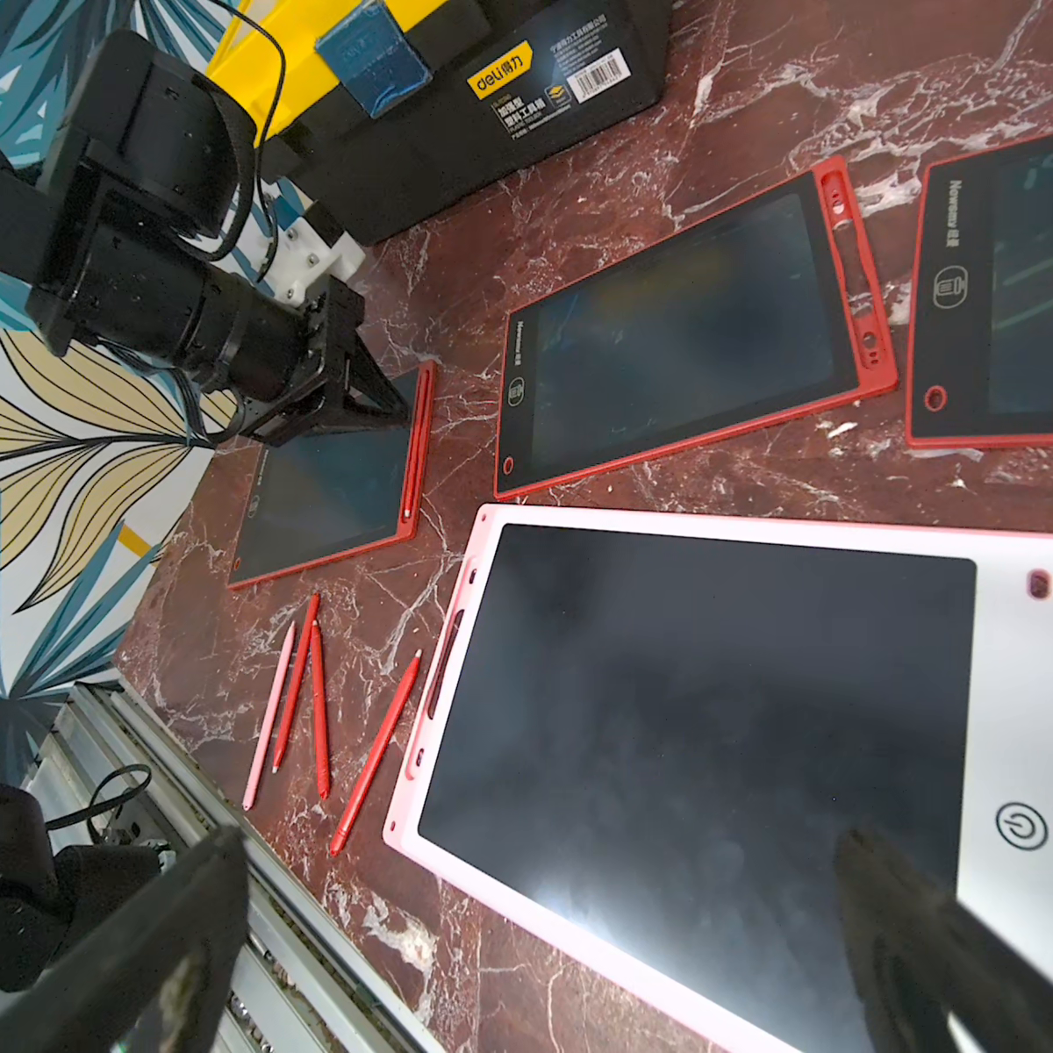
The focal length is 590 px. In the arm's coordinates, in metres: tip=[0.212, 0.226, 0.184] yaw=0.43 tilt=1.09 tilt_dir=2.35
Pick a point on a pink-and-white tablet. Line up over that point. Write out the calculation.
Pink-and-white tablet: pixel (705, 689)
Going straight down, the gripper lands at: (785, 872)
Error right in the image ≈ -0.021 m
Error up in the image ≈ 0.066 m
Image right, in the arm's axes = (cos(yaw), sin(yaw)) = (cos(0.43), sin(0.43)) = (0.909, 0.417)
Image up, in the arm's axes = (-sin(yaw), cos(yaw)) = (-0.417, 0.909)
Move = error right × image right + error up × image up = -0.021 × (0.909, 0.417) + 0.066 × (-0.417, 0.909) = (-0.047, 0.051) m
New position = tip + move = (0.212, 0.226) + (-0.047, 0.051) = (0.165, 0.277) m
Distance to move = √((-0.047)² + 0.051²) = 0.069 m
Already lined up (within 0.02 m)? 0.069 ≥ 0.02, so no
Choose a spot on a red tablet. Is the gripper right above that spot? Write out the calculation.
Red tablet: pixel (718, 334)
Going straight down, the gripper lands at: (785, 872)
Error right in the image ≈ 0.013 m (measured parallel to the ground, though from here the point appears left of the landing spot)
Error up in the image ≈ 0.239 m
Image right, in the arm's axes = (cos(yaw), sin(yaw)) = (cos(0.43), sin(0.43)) = (0.909, 0.417)
Image up, in the arm's axes = (-sin(yaw), cos(yaw)) = (-0.417, 0.909)
Move = error right × image right + error up × image up = 0.013 × (0.909, 0.417) + 0.239 × (-0.417, 0.909) = (-0.088, 0.223) m
New position = tip + move = (0.212, 0.226) + (-0.088, 0.223) = (0.124, 0.449) m
Distance to move = √((-0.088)² + 0.223²) = 0.240 m
Lined up (within 0.02 m)? 0.240 ≥ 0.02, so no
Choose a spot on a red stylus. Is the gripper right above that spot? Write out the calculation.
Red stylus: pixel (384, 736)
Going straight down, the gripper lands at: (785, 872)
Error right in the image ≈ -0.217 m
Error up in the image ≈ 0.065 m
Image right, in the arm's axes = (cos(yaw), sin(yaw)) = (cos(0.43), sin(0.43)) = (0.909, 0.417)
Image up, in the arm's axes = (-sin(yaw), cos(yaw)) = (-0.417, 0.909)
Move = error right × image right + error up × image up = -0.217 × (0.909, 0.417) + 0.065 × (-0.417, 0.909) = (-0.224, -0.031) m
New position = tip + move = (0.212, 0.226) + (-0.224, -0.031) = (-0.012, 0.195) m
Distance to move = √((-0.224)² + (-0.031)²) = 0.226 m
Lined up (within 0.02 m)? 0.226 ≥ 0.02, so no
